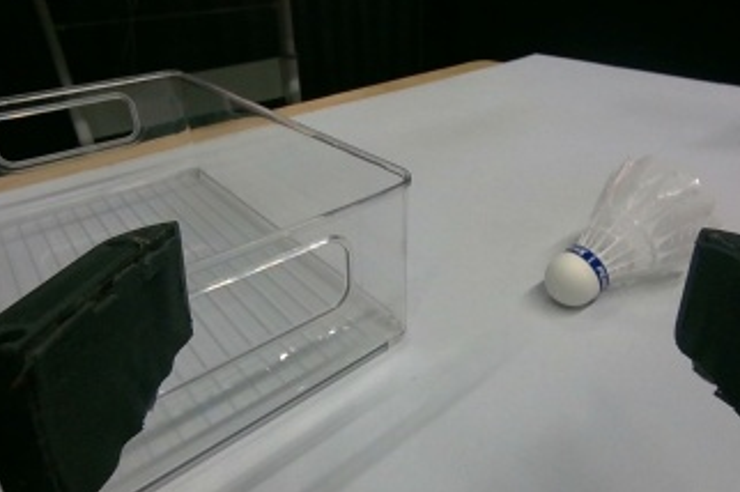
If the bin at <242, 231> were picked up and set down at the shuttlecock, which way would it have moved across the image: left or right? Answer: Right
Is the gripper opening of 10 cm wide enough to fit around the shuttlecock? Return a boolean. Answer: True
